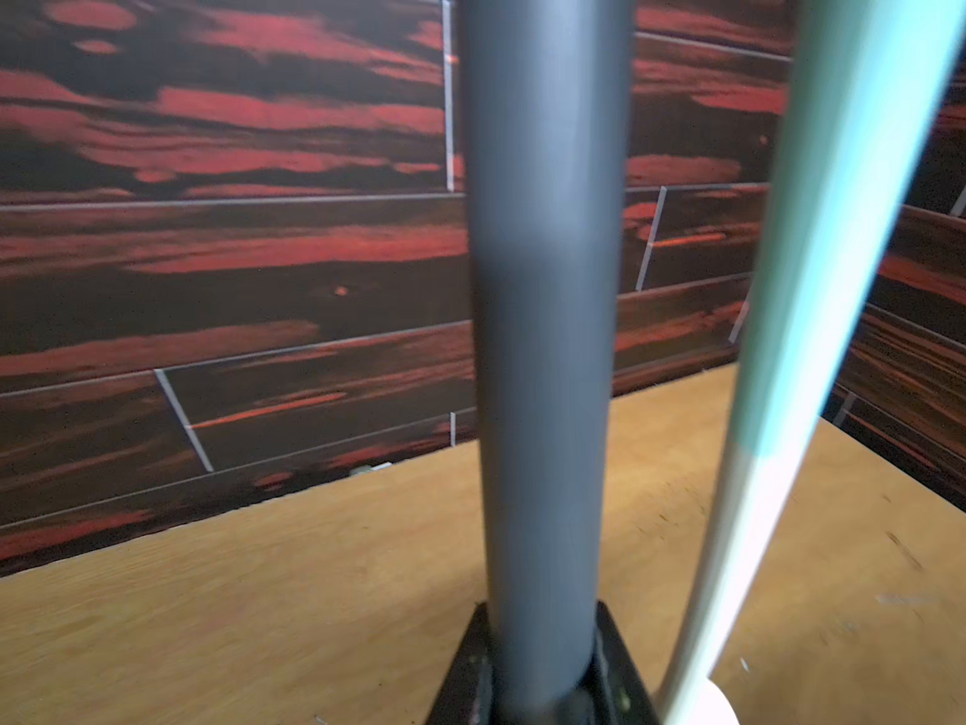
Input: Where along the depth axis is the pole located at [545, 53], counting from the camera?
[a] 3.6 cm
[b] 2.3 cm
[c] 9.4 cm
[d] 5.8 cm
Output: a
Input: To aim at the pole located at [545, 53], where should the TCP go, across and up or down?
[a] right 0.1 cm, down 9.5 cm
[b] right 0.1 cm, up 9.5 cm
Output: b
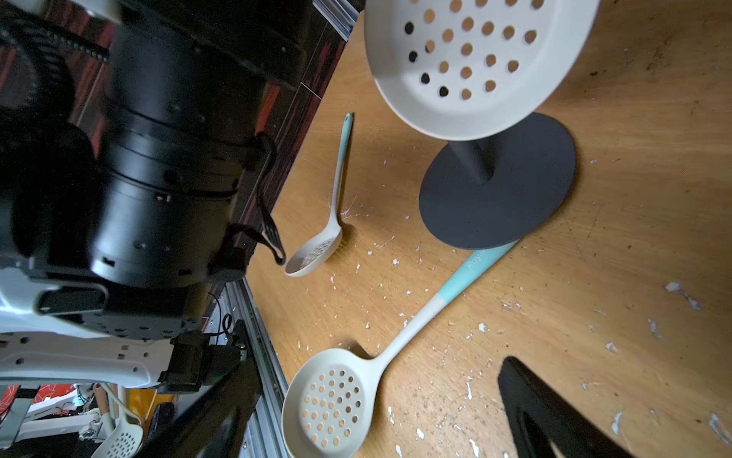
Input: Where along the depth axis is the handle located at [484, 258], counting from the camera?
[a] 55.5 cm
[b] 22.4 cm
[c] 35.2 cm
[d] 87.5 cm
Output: b
